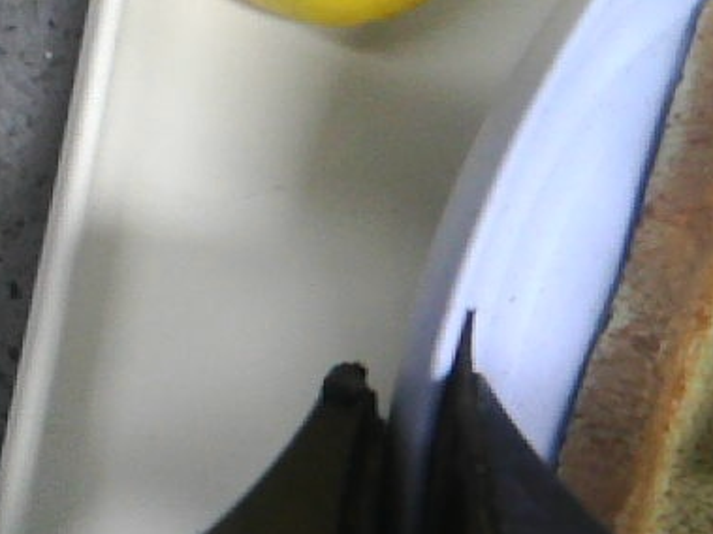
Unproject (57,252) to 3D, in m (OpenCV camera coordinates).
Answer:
(-0.047, -0.002, 0.149)

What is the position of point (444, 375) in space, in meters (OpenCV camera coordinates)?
(0.011, 0.013, 0.110)

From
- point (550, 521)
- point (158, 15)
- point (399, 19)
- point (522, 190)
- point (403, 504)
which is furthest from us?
point (399, 19)

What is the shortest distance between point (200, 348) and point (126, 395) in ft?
0.051

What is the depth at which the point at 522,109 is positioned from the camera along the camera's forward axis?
4.30 inches

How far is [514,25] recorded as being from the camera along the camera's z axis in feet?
0.741

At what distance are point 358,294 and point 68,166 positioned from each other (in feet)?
0.216

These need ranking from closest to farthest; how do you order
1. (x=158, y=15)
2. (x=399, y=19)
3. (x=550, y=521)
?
(x=550, y=521) → (x=158, y=15) → (x=399, y=19)

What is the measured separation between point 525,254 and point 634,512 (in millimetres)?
43

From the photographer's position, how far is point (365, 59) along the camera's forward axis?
7.66 inches

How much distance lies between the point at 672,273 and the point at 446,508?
0.065 meters

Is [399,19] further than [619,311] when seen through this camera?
Yes

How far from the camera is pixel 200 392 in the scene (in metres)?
0.168

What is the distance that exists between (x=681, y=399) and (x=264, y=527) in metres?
0.083

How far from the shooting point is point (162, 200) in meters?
0.164

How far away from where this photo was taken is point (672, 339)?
0.142 m

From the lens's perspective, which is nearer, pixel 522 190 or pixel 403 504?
pixel 403 504

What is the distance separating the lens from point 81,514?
15.4 centimetres

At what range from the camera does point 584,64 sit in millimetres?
140

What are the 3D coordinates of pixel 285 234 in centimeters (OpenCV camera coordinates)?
(-1.4, -0.6, 18.0)

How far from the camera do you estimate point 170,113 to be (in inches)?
6.49

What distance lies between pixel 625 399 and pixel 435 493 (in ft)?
0.169

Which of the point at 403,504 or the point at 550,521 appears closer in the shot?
the point at 550,521
